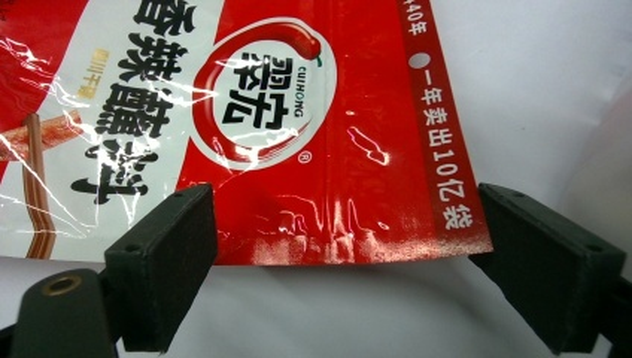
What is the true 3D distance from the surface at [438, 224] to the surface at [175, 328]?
7.3 cm

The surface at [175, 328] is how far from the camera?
7.0 cm

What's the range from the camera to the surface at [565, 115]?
13.9 cm

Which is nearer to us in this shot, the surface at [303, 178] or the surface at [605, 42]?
the surface at [303, 178]

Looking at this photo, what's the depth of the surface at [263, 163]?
12.0 cm

